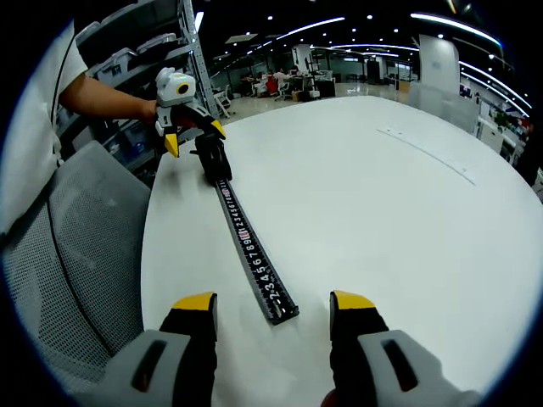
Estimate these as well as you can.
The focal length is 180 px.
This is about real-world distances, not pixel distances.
The spot at pixel [148, 243] and the spot at pixel [278, 85] are 5.14 meters apart.
Seen from the camera, the spot at pixel [148, 243] lies at a depth of 0.23 meters.
Of the spot at pixel [373, 100] and the spot at pixel [400, 274], the more remote from the camera is the spot at pixel [373, 100].
